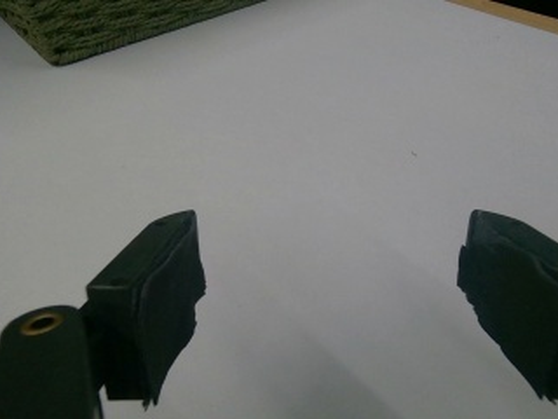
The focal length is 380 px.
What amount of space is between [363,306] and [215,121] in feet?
0.492

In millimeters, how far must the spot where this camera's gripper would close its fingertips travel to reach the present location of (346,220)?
73

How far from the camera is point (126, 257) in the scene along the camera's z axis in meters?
0.074

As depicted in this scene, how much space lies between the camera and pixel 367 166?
208 millimetres

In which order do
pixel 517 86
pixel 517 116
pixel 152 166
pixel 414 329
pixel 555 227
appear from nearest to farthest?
pixel 414 329, pixel 555 227, pixel 152 166, pixel 517 116, pixel 517 86

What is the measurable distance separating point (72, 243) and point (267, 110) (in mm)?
137

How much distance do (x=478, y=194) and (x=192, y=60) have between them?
0.228 metres

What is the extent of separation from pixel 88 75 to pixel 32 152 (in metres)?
0.089

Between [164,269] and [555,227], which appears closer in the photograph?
[164,269]

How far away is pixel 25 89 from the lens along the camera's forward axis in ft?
0.895

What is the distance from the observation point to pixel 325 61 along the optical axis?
0.292 meters

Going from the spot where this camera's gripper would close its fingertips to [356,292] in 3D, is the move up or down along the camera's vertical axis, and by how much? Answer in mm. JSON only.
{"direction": "down", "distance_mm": 28}

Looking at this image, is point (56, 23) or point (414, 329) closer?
point (414, 329)

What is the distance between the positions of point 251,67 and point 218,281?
187mm

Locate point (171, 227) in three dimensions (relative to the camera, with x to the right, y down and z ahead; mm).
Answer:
(-24, 4, 85)

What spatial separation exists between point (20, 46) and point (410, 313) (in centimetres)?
35.9

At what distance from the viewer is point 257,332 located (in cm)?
14.7

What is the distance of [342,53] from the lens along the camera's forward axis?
0.983 feet

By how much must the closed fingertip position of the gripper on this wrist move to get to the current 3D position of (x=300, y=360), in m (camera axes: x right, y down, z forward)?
(-0.006, 0.049, 0.027)

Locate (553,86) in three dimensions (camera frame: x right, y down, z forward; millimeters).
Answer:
(196, -88, 259)

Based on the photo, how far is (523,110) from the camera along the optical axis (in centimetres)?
24.0

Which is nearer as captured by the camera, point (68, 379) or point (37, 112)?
point (68, 379)

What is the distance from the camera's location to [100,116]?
249 mm

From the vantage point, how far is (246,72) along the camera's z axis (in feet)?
0.928

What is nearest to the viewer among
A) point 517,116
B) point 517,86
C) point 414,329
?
point 414,329

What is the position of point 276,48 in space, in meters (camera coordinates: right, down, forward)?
(-0.002, -0.131, 0.308)

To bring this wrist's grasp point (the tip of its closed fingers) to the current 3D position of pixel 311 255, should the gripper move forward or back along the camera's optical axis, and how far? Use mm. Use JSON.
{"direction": "forward", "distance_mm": 58}
